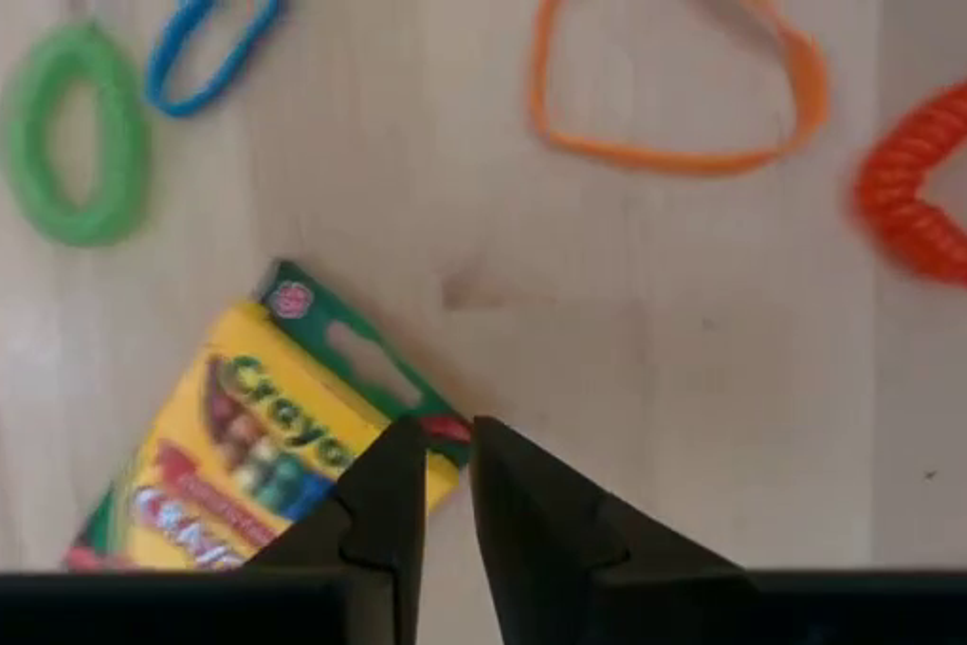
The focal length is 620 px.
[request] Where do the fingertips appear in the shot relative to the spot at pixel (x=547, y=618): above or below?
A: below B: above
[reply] B
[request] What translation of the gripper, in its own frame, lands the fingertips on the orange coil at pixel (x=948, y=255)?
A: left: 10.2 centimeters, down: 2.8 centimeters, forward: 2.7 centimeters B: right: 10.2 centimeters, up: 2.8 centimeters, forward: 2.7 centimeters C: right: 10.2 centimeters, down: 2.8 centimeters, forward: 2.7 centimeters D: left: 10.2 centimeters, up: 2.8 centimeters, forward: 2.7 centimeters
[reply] B
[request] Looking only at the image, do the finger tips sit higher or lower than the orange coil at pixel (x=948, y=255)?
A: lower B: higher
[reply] A
